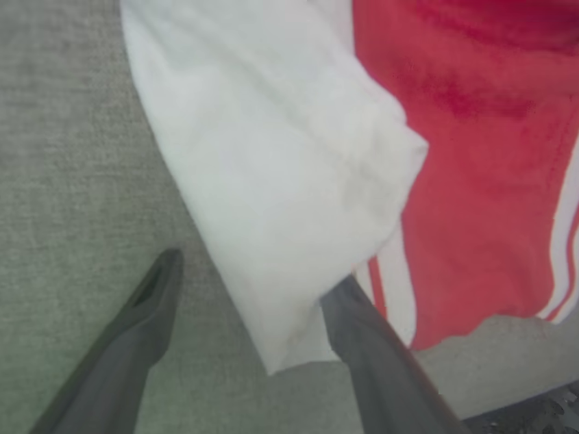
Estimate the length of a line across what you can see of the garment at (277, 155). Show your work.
Actual span ≈ 6.6 cm
Endpoints: (184, 200), (395, 99)
Span in pixels = sqrt((395 - 184)^2 + (200 - 99)^2) = 234 px
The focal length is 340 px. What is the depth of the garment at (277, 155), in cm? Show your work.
Distance = focal length * actual span / span in pixels = 340 * 6.6 / 234 = 9.6 cm
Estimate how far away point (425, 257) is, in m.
0.110
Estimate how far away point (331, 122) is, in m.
0.091
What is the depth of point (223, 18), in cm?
8.0
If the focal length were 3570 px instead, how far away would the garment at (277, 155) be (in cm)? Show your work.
Distance = focal length * actual span / span in pixels = 3570 * 6.6 / 234 = 100.7 cm
